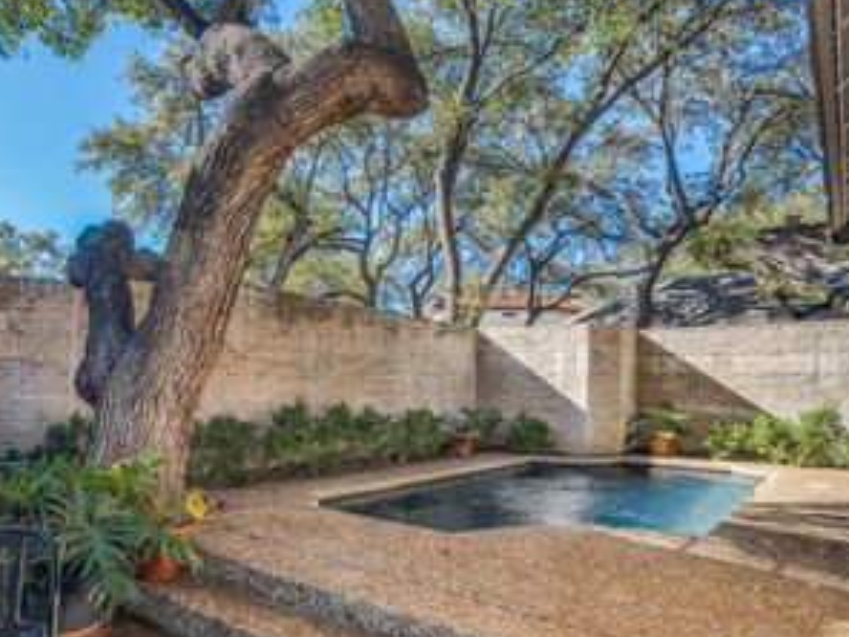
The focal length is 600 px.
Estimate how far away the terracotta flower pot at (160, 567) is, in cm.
365.4
